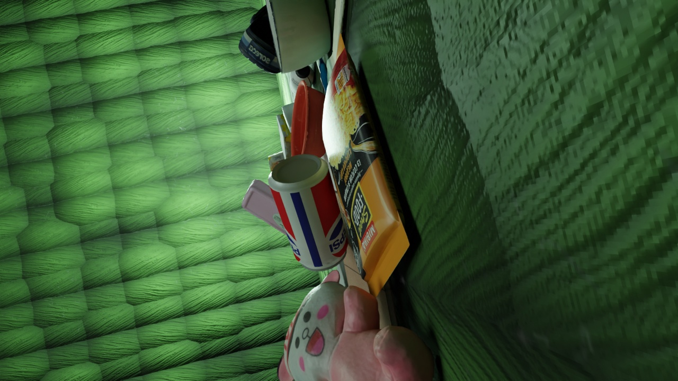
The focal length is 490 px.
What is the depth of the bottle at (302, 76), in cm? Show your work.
Endpoints: (290, 84), (315, 74)
True size ≈ 4.7 cm
Size in pixels = √((315 - 290)² + (84 - 74)²) = 27 px
Distance from the camera = focal length × true size / size in pixels = 490 × 4.7 / 27 = 85.3 cm
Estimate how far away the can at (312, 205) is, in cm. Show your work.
Endpoints: (293, 156), (331, 268)
True size ≈ 14.1 cm
Size in pixels = √((331 - 293)² + (268 - 156)²) = 118 px
Distance from the camera = focal length × true size / size in pixels = 490 × 14.1 / 118 = 58.6 cm
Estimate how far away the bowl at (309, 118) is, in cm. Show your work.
Endpoints: (303, 80), (303, 154)
True size ≈ 10.9 cm
Size in pixels = 154 - 80 = 74 px
Distance from the camera = focal length × true size / size in pixels = 490 × 10.9 / 74 = 72.2 cm
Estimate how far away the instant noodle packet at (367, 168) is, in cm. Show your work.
Endpoints: (340, 36), (377, 294)
True size ≈ 25.9 cm
Size in pixels = √((377 - 340)² + (294 - 36)²) = 261 px
Distance from the camera = focal length × true size / size in pixels = 490 × 25.9 / 261 = 48.6 cm
